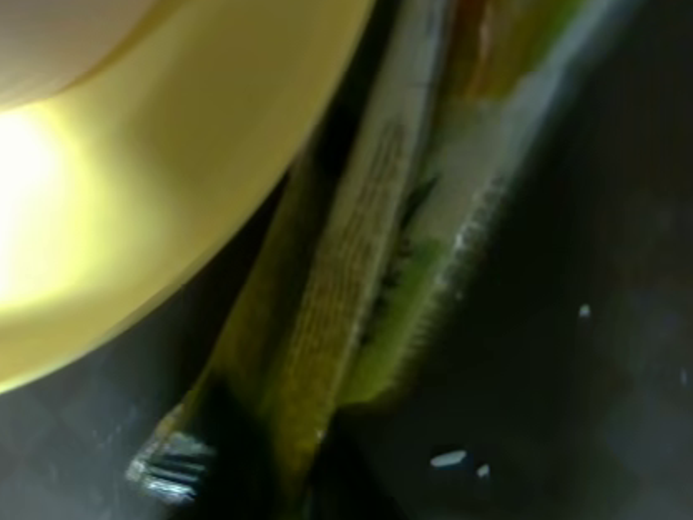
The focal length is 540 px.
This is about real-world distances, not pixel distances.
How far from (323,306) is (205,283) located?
2.3cm

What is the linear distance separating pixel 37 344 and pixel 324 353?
50mm

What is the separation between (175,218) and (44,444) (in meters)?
0.05

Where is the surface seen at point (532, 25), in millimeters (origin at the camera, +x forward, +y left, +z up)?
(96, -31, 40)

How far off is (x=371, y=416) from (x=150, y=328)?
0.145ft

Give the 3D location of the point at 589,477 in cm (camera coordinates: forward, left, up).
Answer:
(9.7, -4.1, -3.7)

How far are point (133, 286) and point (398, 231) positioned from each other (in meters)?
0.05

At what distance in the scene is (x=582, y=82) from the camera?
9.7 cm

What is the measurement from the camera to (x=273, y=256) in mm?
96

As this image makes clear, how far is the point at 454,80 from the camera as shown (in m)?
0.09

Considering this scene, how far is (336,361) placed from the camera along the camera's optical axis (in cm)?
9.5

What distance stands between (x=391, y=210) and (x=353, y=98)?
0.067ft

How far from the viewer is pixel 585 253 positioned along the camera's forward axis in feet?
0.32

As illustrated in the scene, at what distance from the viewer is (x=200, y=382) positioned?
9.8cm

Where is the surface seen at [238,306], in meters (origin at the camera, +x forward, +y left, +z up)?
(0.097, 0.020, -0.009)

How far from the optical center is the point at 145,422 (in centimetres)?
9.9

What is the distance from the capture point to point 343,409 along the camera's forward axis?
0.10 m

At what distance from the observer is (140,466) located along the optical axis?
0.10 meters
